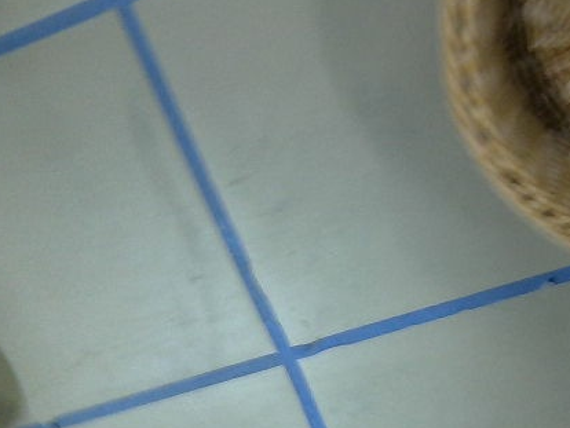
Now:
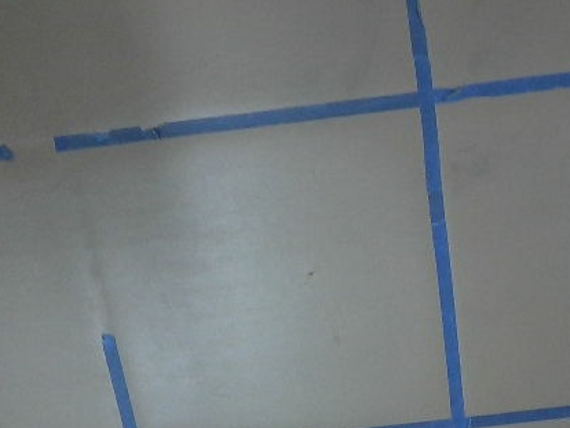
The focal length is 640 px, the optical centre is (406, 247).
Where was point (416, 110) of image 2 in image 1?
[283, 369]
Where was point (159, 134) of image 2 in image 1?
[57, 425]
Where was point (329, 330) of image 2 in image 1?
out of view
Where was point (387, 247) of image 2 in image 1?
out of view
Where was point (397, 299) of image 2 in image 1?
out of view
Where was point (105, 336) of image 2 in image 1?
out of view
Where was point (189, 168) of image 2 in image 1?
out of view
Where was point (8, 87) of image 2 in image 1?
out of view
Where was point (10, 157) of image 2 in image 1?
out of view
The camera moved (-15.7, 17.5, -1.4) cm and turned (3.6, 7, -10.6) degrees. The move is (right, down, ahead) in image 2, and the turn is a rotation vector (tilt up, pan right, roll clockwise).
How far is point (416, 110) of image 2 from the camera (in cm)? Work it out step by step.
In image 1: (283, 369)
Lens distortion: small
Corrected for the turn = (283, 369) rotated by (-3.6, -7, 10.6) degrees = (172, 382)
Disparity in y = 382 − 110 = 272 px
Pixels from centre = 382 − 247 = 135 px
Depth = (focal length × move down − pixels from centre × move ahead) / disparity = (640 × 17.5 − 135 × (-1.4)) / 272 = (11200 − (-189)) / 272 = 11389 / 272 = 41.9 cm
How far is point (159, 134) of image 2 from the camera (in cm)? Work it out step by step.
In image 1: (57, 425)
Lens distortion: small
Corrected for the turn = (57, 425) rotated by (-3.6, -7, 10.6) degrees = (-94, 403)
Disparity in y = 403 − 134 = 269 px
Pixels from centre = 403 − 247 = 156 px
Depth = (focal length × move down − pixels from centre × move ahead) / disparity = (640 × 17.5 − 156 × (-1.4)) / 269 = (11200 − (-218.4)) / 269 = 11418.4 / 269 = 42.4 cm
